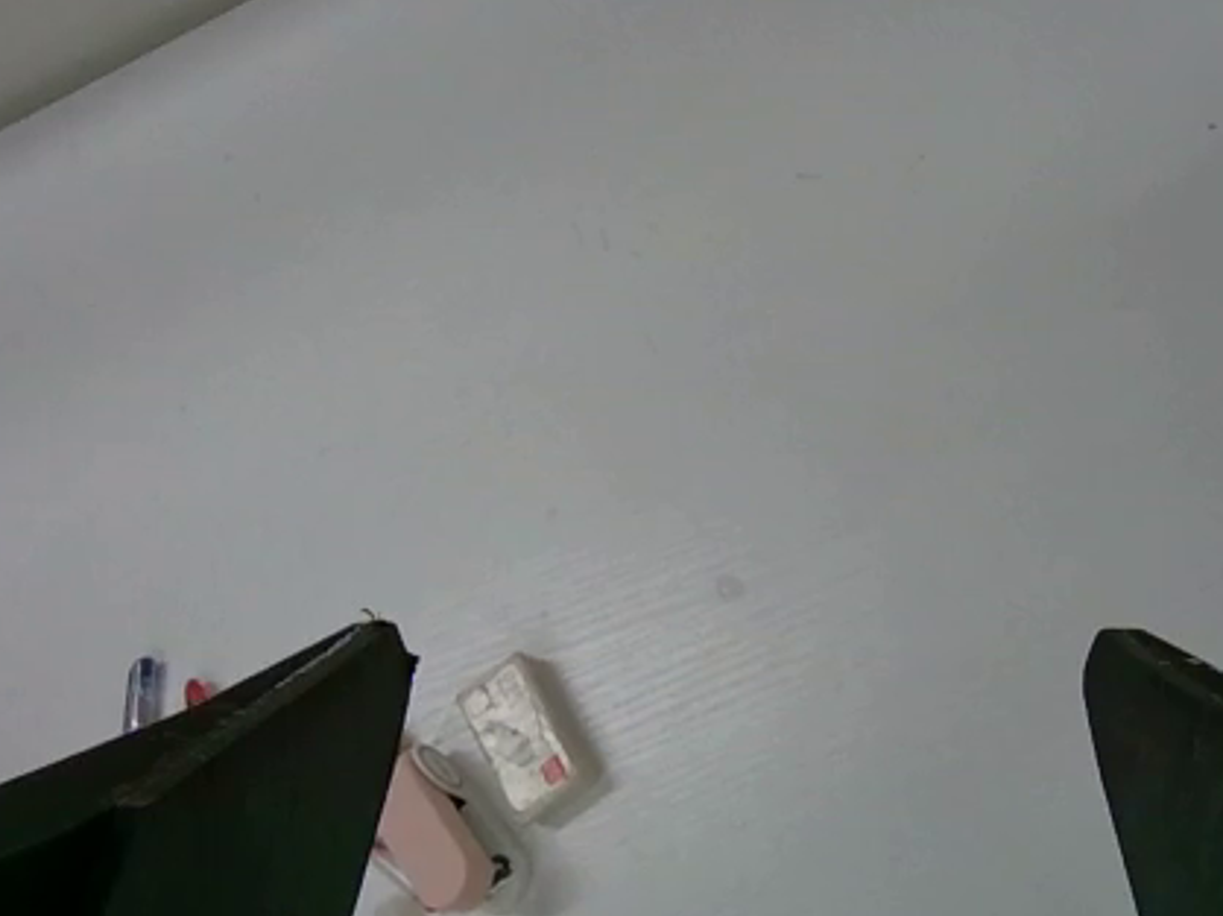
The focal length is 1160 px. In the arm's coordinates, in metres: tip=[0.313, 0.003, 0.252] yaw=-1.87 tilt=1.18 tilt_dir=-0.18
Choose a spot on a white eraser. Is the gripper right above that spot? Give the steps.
White eraser: pixel (525, 736)
Where the gripper would land: (966, 779)
Offset right in the image ≈ -0.154 m
Offset up in the image ≈ 0.016 m
Image right, in the arm's axes = (cos(yaw), sin(yaw)) = (cos(-1.87), sin(-1.87)) = (-0.295, -0.956)
Image up, in the arm's axes = (-sin(yaw), cos(yaw)) = (0.956, -0.295)
Move = offset right * image right + offset up * image up = -0.154 * (-0.295, -0.956) + 0.016 * (0.956, -0.295) = (0.061, 0.143) m
New position = tip + move = (0.313, 0.003) + (0.061, 0.143) = (0.374, 0.146) m
Distance to move = sqrt(0.061^2 + 0.143^2) = 0.155 m
Lined up (within 0.02 m)? 0.155 >= 0.02, so no
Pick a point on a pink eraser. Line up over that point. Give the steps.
Pink eraser: pixel (428, 844)
Where the gripper would land: (966, 779)
Offset right in the image ≈ -0.178 m
Offset up in the image ≈ -0.020 m
Image right, in the arm's axes = (cos(yaw), sin(yaw)) = (cos(-1.87), sin(-1.87)) = (-0.295, -0.956)
Image up, in the arm's axes = (-sin(yaw), cos(yaw)) = (0.956, -0.295)
Move = offset right * image right + offset up * image up = -0.178 * (-0.295, -0.956) + (-0.020) * (0.956, -0.295) = (0.033, 0.176) m
New position = tip + move = (0.313, 0.003) + (0.033, 0.176) = (0.346, 0.179) m
Distance to move = sqrt(0.033^2 + 0.176^2) = 0.179 m
Already lined up (within 0.02 m)? 0.179 >= 0.02, so no
